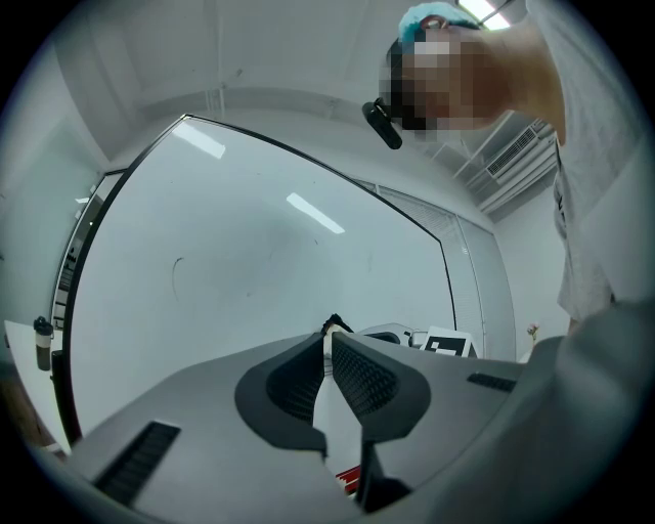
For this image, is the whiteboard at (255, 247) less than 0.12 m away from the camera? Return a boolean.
false
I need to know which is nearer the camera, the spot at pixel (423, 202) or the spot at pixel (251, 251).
spot at pixel (251, 251)
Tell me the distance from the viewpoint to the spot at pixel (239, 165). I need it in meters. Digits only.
0.270
